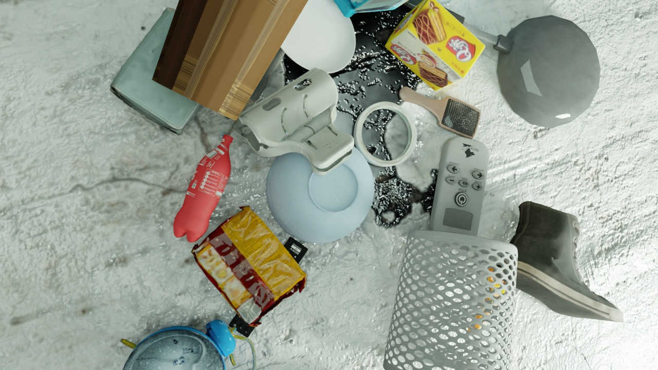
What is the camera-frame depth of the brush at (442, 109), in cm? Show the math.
Edges: (399, 91), (477, 125)
True size across the line of sight ≈ 12.7 cm
Size in pixels = √((477 - 399)² + (125 - 91)²) = 85 px
Focal length ≈ 470 px
Depth = focal length · true size / size in pixels = 470 · 12.7 / 85 = 70.2 cm
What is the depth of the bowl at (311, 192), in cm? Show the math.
Edges: (266, 194), (374, 194)
True size across the line of sight ≈ 14.1 cm
Size in pixels = 374 - 266 = 108 px
Depth = focal length · true size / size in pixels = 470 · 14.1 / 108 = 61.4 cm
